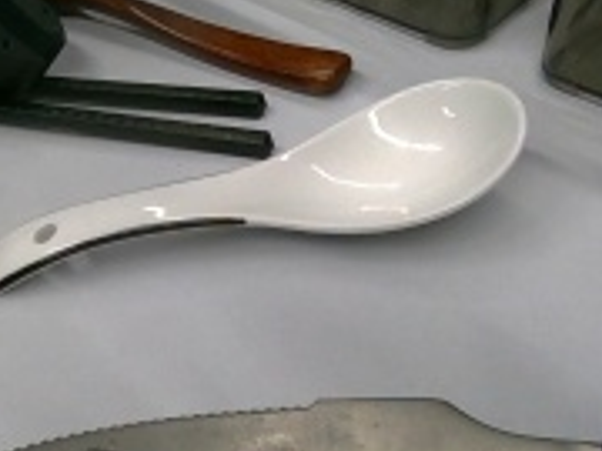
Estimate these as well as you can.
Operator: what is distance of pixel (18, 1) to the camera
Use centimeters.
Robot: 21.8 cm
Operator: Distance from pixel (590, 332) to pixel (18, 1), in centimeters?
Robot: 18.2 cm
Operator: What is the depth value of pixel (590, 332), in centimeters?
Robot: 16.0 cm
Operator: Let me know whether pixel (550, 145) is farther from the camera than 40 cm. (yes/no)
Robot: no
